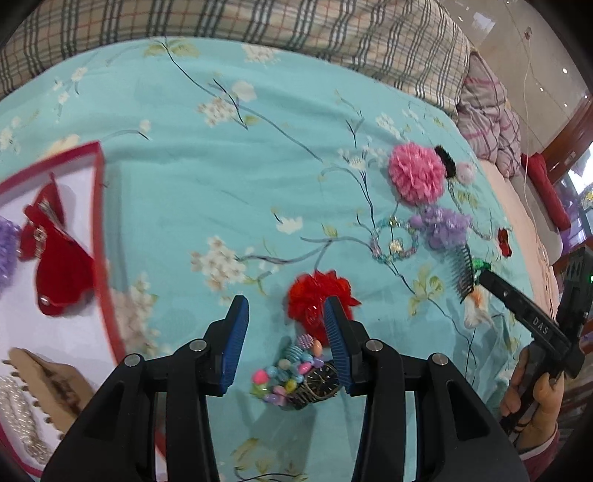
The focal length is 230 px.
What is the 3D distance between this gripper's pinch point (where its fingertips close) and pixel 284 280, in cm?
6.1

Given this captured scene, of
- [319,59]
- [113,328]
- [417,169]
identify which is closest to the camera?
[113,328]

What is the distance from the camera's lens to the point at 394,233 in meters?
0.23

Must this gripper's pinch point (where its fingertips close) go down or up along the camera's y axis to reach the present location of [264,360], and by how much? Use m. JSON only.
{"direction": "down", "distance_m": 0.054}

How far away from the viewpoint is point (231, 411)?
12.9 centimetres

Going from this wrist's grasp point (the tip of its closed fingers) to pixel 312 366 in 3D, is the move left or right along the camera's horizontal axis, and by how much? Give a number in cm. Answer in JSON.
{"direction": "right", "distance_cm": 2.2}

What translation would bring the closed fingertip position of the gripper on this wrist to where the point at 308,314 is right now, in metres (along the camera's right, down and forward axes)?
(0.018, 0.020, 0.037)

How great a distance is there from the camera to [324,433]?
0.438 feet

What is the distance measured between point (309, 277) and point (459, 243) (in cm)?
18.0

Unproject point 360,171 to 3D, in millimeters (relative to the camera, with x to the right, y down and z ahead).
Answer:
(90, -87, 256)

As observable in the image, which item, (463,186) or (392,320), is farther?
(463,186)

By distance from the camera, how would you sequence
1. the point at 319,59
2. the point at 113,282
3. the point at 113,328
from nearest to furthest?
the point at 113,328 < the point at 113,282 < the point at 319,59

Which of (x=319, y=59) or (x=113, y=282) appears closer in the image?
(x=113, y=282)

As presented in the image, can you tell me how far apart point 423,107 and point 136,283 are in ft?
2.06

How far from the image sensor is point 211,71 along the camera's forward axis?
0.22 m

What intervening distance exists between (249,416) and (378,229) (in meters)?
0.21

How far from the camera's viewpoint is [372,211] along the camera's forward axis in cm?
23.7

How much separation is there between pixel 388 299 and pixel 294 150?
18.7 cm

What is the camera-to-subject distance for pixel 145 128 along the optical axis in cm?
18.3

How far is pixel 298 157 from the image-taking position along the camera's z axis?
0.796 ft

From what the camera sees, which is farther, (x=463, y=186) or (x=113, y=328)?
(x=463, y=186)

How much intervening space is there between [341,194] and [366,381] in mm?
203

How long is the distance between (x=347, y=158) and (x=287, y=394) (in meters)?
0.26

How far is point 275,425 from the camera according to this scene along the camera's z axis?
133 mm

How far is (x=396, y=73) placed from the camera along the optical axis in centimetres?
39.0

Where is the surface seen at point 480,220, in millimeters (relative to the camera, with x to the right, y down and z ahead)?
(364, -42, 309)

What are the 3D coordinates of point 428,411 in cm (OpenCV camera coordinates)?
(4.5, 5.3, 4.6)
